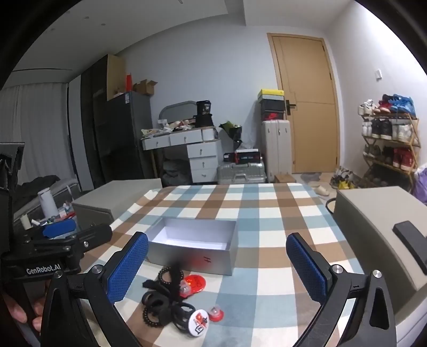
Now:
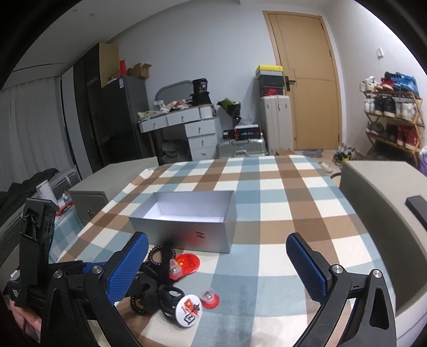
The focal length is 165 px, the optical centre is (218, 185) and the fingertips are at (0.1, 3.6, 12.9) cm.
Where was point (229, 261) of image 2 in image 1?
[231, 282]
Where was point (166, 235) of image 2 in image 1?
[174, 258]
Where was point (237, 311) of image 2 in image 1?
[238, 323]
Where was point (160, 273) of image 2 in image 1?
[172, 291]
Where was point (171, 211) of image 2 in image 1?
[177, 235]
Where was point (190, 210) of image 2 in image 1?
[195, 236]
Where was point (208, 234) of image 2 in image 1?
[213, 258]
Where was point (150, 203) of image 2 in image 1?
[157, 228]
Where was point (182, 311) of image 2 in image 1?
[193, 323]
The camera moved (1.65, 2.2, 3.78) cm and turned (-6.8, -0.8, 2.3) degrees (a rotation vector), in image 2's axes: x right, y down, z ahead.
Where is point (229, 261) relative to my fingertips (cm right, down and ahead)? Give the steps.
Same point in image 1: (231, 282)
Lens distortion: too large to triangulate
Depth ≈ 23.3 cm
Right of the camera ≈ 1.7 cm
Down from the camera ≈ 11.6 cm
From the fingertips = (right, down, depth) - fingertips = (1.7, 11.6, 23.3) - (0.1, 3.6, 12.9) = (1.6, 8.0, 10.4) cm
Between the fingers? no
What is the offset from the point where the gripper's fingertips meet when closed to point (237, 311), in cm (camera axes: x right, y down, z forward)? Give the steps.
Same point in image 1: (238, 323)
Lens distortion: too large to triangulate
Depth ≈ 15.6 cm
Right of the camera ≈ 2.2 cm
Down from the camera ≈ 15.2 cm
From the fingertips = (right, down, depth) - fingertips = (2.2, 15.2, 15.6) - (0.1, 3.6, 12.9) = (2.1, 11.6, 2.7) cm
Between the fingers? no
